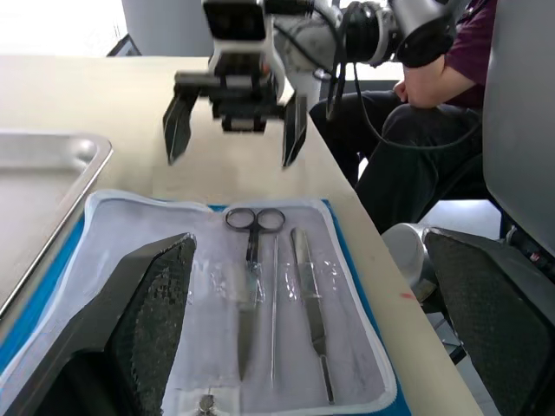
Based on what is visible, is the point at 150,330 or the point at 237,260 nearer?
the point at 150,330

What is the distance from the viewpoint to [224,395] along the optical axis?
152 millimetres

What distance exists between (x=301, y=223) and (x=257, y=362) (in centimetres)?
11.7

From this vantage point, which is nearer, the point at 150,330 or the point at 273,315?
the point at 150,330

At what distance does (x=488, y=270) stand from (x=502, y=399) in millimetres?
26

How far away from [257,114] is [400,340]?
0.195 m

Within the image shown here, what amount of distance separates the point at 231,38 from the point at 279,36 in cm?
9.7

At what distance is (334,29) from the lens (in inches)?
13.04

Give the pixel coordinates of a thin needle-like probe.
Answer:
(274, 307)

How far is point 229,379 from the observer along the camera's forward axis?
0.158m

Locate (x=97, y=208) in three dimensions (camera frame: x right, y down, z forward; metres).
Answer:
(-0.133, 0.000, 0.253)

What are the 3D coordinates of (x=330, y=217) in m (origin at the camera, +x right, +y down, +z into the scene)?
(0.041, 0.007, 0.263)

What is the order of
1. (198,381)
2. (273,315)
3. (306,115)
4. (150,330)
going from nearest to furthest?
(150,330) < (198,381) < (273,315) < (306,115)

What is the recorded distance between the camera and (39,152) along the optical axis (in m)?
0.317

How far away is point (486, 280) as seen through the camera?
0.073 meters

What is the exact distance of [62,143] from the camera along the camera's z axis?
0.316m

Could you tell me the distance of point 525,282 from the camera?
0.065m

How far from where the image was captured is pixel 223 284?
8.15 inches
